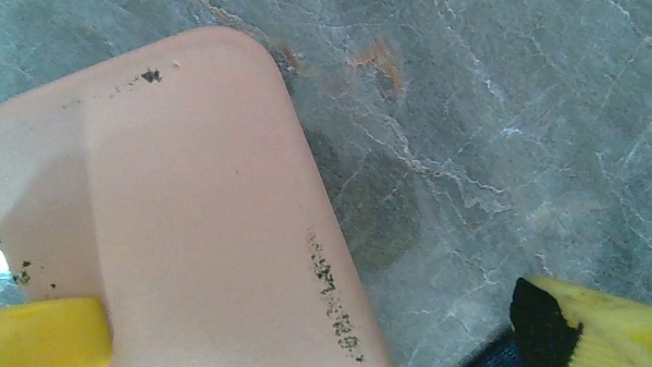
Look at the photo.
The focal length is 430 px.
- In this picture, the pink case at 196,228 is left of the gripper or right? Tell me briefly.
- Left!
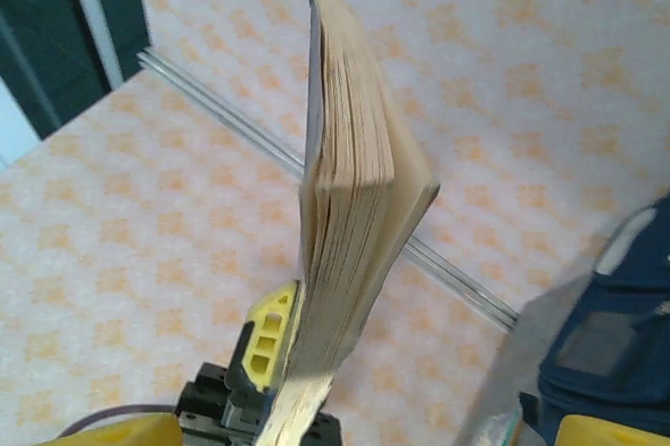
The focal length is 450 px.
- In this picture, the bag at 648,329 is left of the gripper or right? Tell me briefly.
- Right!
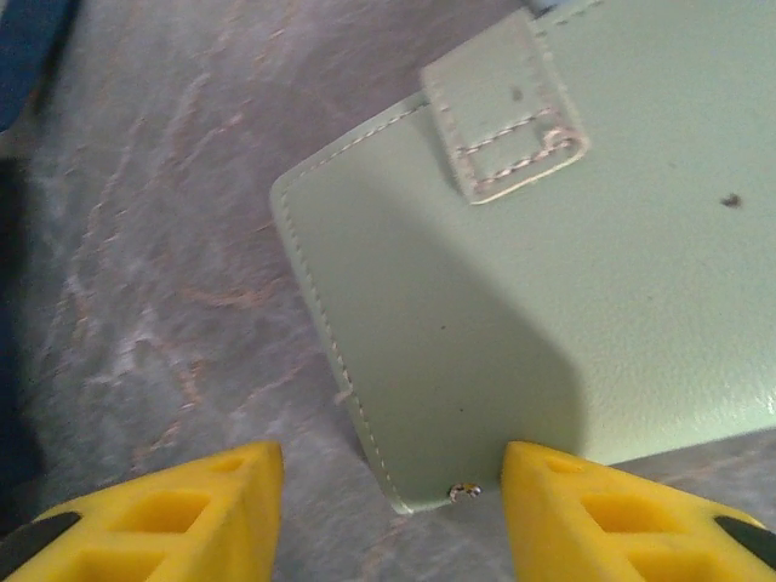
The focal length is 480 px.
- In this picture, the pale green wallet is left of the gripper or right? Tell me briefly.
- Right!
